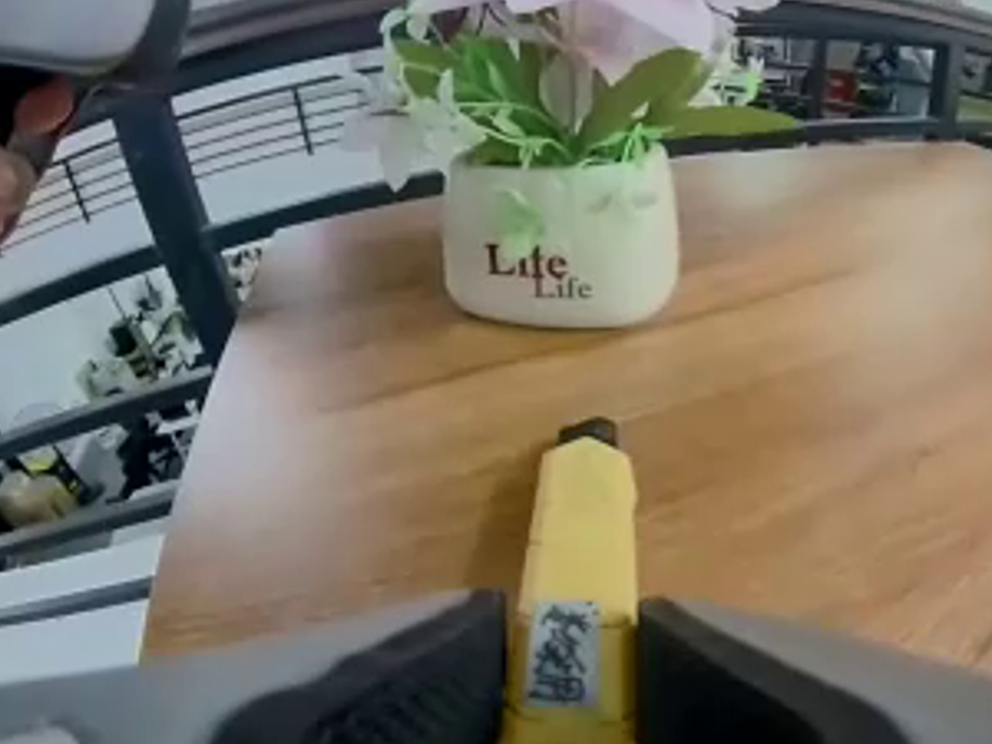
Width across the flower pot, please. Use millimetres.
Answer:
74
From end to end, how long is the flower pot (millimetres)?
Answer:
117
